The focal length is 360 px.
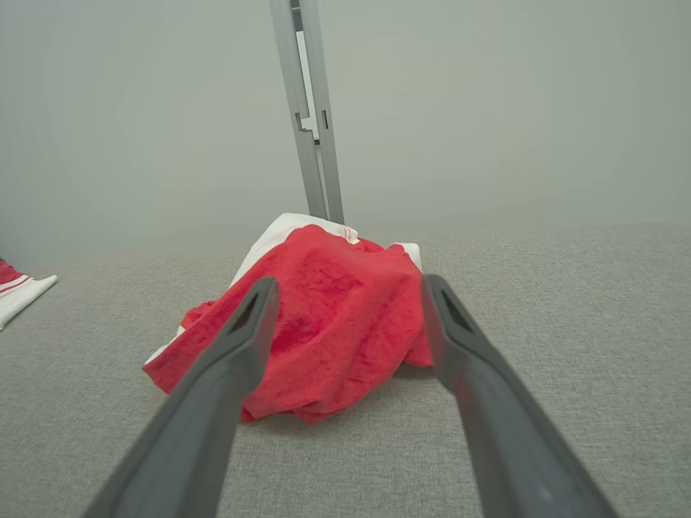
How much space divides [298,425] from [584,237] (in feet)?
1.258

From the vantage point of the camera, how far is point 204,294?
388 millimetres

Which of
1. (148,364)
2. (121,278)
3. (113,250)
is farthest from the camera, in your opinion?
(113,250)

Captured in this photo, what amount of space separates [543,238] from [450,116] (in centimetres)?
34.6

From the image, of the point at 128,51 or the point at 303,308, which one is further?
the point at 128,51

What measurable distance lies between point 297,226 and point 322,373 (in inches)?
4.43

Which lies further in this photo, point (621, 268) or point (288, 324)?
point (621, 268)

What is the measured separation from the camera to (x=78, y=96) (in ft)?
2.389

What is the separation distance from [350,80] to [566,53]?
0.369 metres

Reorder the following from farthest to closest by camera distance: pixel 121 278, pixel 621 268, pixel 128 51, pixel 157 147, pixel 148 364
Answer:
1. pixel 157 147
2. pixel 128 51
3. pixel 121 278
4. pixel 621 268
5. pixel 148 364

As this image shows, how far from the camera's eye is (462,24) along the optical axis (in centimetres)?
59.2

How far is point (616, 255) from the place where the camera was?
1.231ft

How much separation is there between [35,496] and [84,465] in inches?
1.29

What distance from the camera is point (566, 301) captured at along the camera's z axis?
1.033 feet

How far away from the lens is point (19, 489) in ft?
0.727

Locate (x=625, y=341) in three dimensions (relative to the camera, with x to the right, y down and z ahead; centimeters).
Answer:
(21.2, 6.3, 26.9)

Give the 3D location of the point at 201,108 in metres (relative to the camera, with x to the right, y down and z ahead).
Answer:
(-0.294, -0.308, 0.713)

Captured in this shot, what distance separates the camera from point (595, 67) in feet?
1.958

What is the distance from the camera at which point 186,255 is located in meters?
0.490

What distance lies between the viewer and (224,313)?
0.224 m

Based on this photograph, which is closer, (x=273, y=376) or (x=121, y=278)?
(x=273, y=376)

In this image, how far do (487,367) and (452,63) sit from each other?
2.223ft

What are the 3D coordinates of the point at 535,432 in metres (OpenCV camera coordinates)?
(0.033, 0.030, 0.062)
